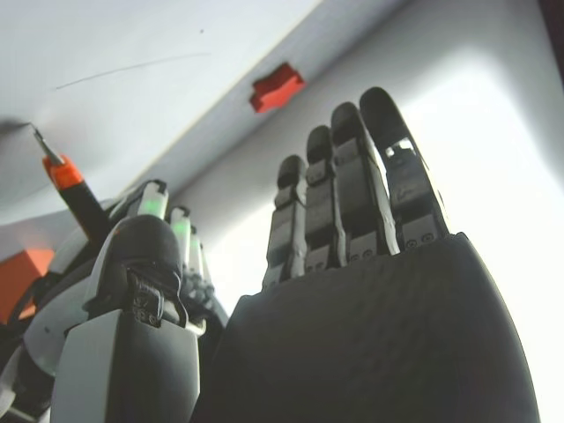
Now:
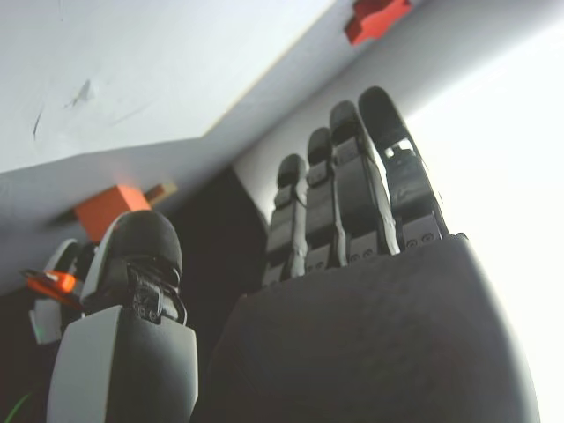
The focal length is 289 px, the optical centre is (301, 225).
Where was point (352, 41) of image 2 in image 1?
[257, 110]
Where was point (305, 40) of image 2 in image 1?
[211, 113]
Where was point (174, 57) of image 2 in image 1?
[77, 143]
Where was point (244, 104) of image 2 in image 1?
[160, 165]
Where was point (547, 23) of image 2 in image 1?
[415, 94]
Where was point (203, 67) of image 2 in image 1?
[108, 145]
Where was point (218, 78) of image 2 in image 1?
[127, 151]
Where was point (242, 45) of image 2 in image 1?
[147, 125]
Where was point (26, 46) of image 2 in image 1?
out of view
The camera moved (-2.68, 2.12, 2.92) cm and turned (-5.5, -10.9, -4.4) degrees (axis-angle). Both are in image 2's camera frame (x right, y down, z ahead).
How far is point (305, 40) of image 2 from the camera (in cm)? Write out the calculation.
Same point in image 1: (211, 113)
Lens distortion: small
With the camera's turn undone = (211, 113) rotated by (5.5, 10.9, 4.4) degrees = (276, 80)
Shift in y = 80 - 40 = 40 px
Pixels from centre = 80 - 225 = -145 px
Depth = (focal length * move down - pixels from centre * move ahead) / shift = (289 * 2.12 - (-145) * 2.92) / 40 = (612.68 - (-423.4)) / 40 = 1036.08 / 40 = 25.9 cm
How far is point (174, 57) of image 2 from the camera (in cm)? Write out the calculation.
Same point in image 1: (77, 143)
Lens distortion: small
With the camera's turn undone = (77, 143) rotated by (5.5, 10.9, 4.4) degrees = (156, 110)
Shift in y = 110 - 57 = 53 px
Pixels from centre = 110 - 225 = -115 px
Depth = (focal length * move down - pixels from centre * move ahead) / shift = (289 * 2.12 - (-115) * 2.92) / 53 = (612.68 - (-335.8)) / 53 = 948.48 / 53 = 17.9 cm
